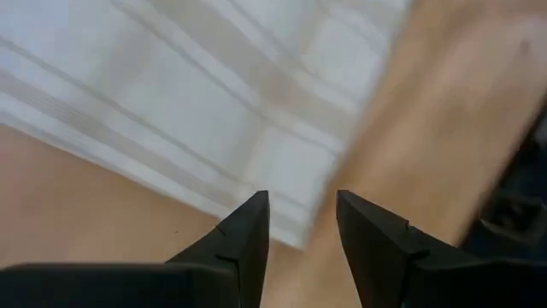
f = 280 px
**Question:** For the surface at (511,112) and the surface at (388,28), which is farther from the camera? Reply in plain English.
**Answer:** I'd go with the surface at (511,112).

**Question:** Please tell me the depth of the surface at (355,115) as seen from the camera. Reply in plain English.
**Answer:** That's 0.202 meters.

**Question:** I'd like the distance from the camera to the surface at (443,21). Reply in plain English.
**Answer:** Somewhere near 0.231 meters.

